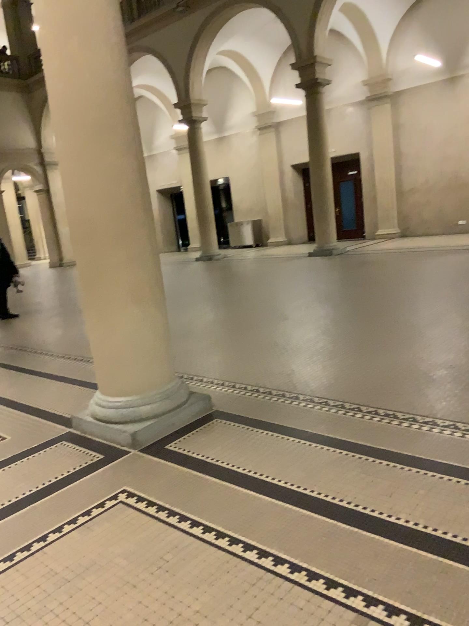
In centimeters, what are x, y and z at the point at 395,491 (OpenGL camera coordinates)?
(76, -87, -245)

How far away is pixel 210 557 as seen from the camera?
214 cm

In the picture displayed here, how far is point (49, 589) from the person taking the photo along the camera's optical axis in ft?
6.77

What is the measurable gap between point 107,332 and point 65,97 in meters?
1.46

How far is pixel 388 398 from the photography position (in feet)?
11.8

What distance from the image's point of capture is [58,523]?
8.25 ft

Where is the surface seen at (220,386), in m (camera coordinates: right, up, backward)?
(-0.11, -0.65, -4.23)

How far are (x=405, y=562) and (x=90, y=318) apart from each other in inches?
90.2

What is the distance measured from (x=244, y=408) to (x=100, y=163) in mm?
1921

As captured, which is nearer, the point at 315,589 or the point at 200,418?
the point at 315,589

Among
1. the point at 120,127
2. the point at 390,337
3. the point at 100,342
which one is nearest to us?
the point at 120,127

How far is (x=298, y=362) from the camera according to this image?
4.61 m

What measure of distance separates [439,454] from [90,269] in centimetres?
231

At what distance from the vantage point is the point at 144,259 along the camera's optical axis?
132 inches

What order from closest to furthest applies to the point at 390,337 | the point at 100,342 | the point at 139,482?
the point at 139,482, the point at 100,342, the point at 390,337

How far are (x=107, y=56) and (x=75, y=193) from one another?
0.83m

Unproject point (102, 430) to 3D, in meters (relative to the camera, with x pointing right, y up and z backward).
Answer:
(-0.88, -0.83, -3.48)

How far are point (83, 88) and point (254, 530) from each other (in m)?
2.61

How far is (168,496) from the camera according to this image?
8.69 ft

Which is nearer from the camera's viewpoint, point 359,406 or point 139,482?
point 139,482

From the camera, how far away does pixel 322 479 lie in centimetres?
264

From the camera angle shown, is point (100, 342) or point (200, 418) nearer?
point (100, 342)

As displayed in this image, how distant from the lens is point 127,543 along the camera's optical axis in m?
2.30
